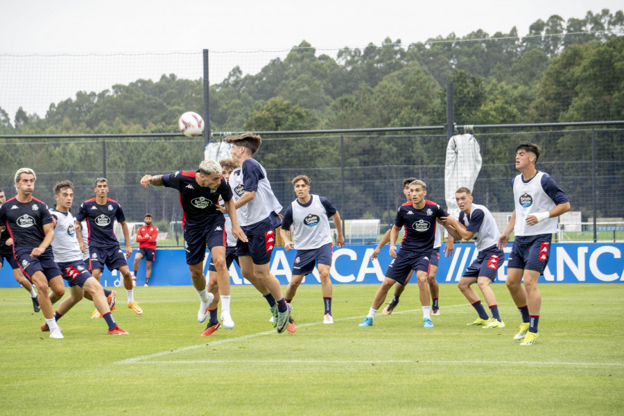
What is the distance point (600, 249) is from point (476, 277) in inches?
606

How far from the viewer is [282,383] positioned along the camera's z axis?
11523mm

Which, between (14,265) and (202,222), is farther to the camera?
(14,265)

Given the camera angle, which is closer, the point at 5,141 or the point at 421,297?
the point at 421,297

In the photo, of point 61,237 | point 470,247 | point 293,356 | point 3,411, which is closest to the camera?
point 3,411

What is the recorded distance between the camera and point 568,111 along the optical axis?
62094mm

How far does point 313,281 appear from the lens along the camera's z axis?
128ft

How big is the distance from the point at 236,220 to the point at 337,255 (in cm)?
2120

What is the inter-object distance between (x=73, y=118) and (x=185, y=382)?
6777cm

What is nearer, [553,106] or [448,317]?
[448,317]

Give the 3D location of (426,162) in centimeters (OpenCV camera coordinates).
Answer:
(412, -163, 4850)

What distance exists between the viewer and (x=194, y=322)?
21.1 metres

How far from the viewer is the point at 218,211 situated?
17156 millimetres

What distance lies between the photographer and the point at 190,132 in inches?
1214

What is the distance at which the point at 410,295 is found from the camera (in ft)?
101

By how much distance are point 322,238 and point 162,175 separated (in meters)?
5.39

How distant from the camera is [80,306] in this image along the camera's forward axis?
92.7ft

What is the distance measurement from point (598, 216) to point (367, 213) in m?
8.11

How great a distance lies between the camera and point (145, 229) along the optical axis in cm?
3922

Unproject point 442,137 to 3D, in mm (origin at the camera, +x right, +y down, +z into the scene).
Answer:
(4168, -2244, 43062)

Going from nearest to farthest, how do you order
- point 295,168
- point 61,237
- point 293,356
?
point 293,356 < point 61,237 < point 295,168

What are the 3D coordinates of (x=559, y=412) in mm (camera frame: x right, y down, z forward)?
(1735, 1429, 9453)

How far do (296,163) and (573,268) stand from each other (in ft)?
43.5
